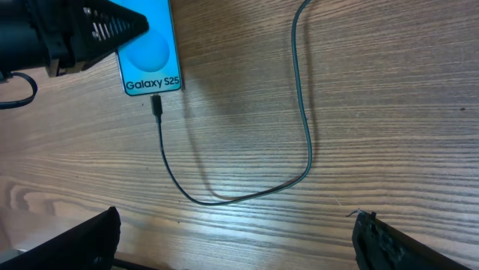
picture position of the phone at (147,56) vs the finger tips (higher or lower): higher
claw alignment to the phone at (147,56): 10.5 centimeters left / 3.7 centimeters up
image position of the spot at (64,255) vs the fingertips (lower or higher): lower
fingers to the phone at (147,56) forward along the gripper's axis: 21.8 centimeters
